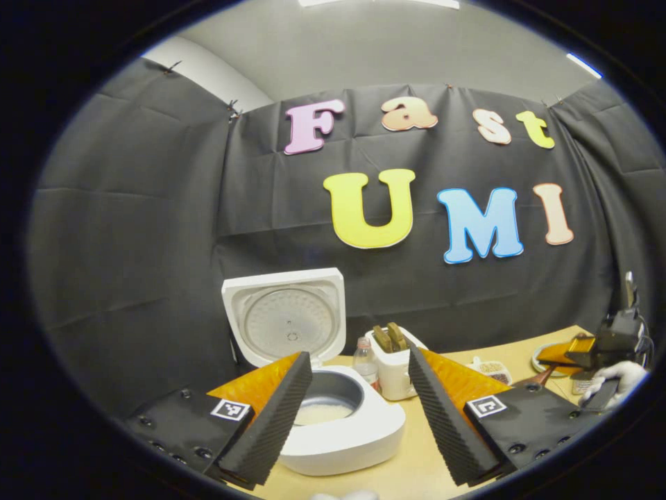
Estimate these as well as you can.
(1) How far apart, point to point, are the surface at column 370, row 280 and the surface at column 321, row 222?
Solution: 33.4 centimetres
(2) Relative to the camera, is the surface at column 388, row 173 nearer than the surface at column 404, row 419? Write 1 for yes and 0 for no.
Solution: 0
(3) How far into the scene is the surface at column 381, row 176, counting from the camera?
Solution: 84.7 centimetres
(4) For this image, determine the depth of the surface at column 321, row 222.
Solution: 89.9 centimetres
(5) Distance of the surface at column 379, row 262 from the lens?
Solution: 85.7 centimetres
